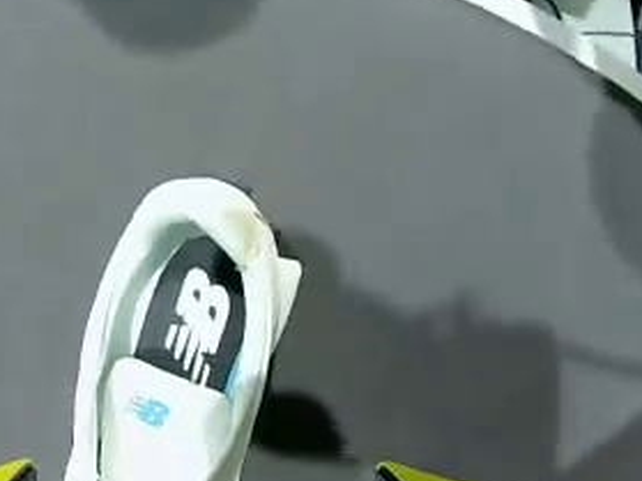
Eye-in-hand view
The nearer to the camera, of point x=157, y=205 and point x=459, y=208, is point x=157, y=205.
Point x=212, y=104 lies at roughly 315 mm from the camera.
The camera sees point x=309, y=396 at a depth of 281 mm.
The camera sees point x=528, y=403 at a depth of 294 mm.
The distance between the lens and point x=601, y=288 is 317 mm.
The depth of point x=330, y=203 is 307 mm.
In the real scene, point x=309, y=396 and point x=212, y=104 are separated by 199 mm, point to point.
